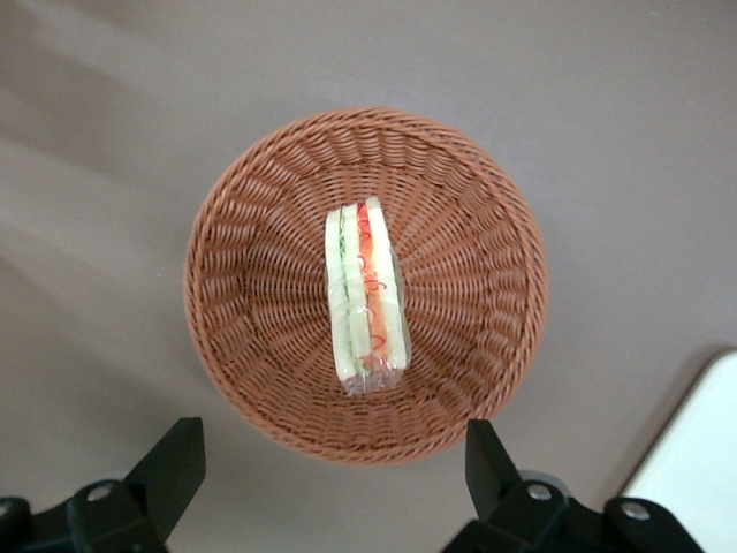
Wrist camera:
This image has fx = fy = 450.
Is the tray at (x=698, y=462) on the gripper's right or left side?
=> right
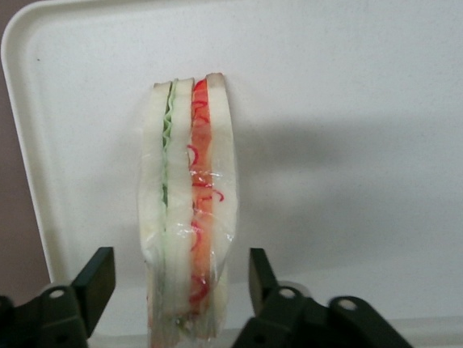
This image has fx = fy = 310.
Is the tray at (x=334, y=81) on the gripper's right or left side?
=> right
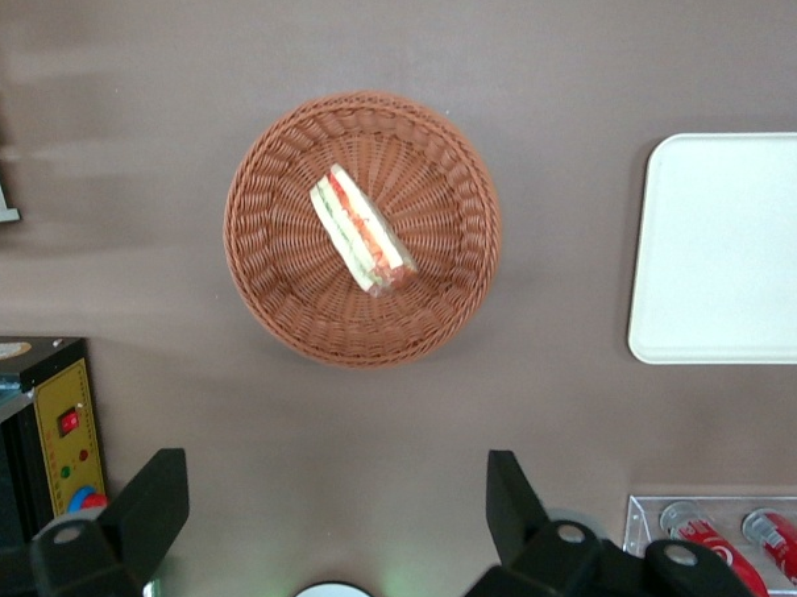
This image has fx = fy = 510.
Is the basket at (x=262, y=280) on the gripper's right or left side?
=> left
